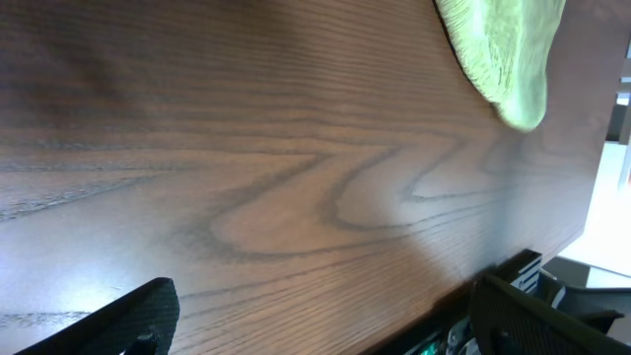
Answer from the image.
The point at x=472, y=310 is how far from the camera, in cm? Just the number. 8.8
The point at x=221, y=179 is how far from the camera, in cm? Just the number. 18.6
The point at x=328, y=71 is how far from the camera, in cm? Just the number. 21.7
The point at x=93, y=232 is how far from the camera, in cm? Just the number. 15.2
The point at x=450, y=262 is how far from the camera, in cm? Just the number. 38.2
